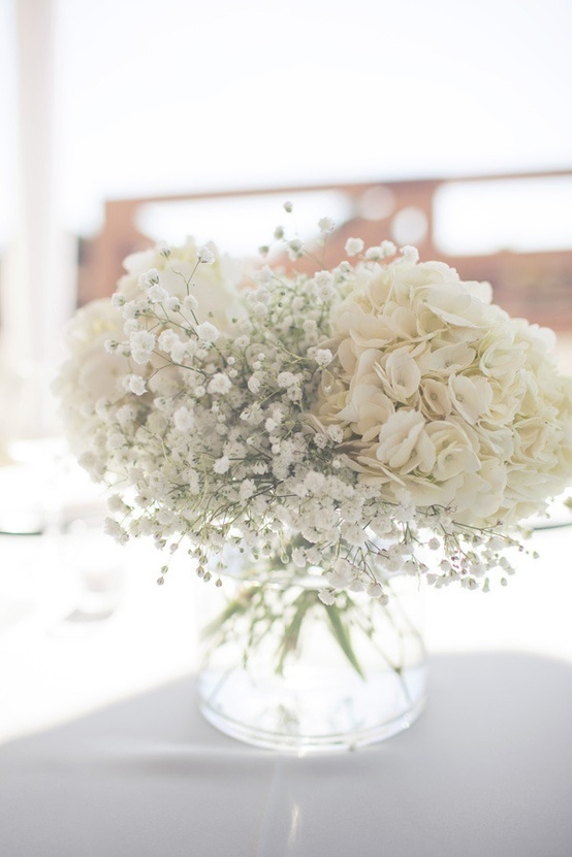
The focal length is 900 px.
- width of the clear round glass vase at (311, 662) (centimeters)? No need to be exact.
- 12 centimeters
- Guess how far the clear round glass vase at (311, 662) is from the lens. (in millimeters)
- 482 millimeters
